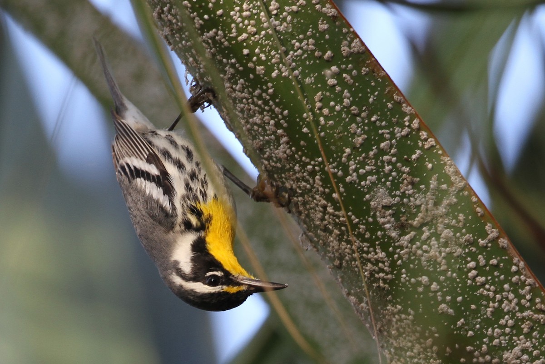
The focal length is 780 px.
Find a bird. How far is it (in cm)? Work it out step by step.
Location: (179, 209)
Opposite edges: (94, 39), (231, 308)
Size in the image = sqrt((231 - 94)**2 + (308 - 39)**2) = 302 px
Actual size ~ 9.8 cm
Depth = focal length * actual size / size in the image = 780 * 9.8 / 302 = 25.3 cm
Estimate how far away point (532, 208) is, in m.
0.167
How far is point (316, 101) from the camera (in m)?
0.141
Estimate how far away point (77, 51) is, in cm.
13.9
